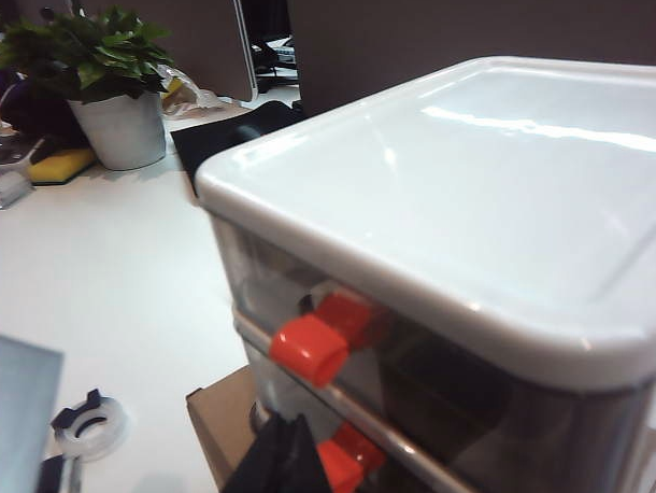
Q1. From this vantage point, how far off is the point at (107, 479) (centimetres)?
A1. 34.7 cm

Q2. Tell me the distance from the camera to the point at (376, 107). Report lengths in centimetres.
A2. 18.5 cm

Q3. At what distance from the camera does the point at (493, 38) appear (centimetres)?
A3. 59.6 cm

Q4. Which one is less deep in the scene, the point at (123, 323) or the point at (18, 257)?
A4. The point at (123, 323)

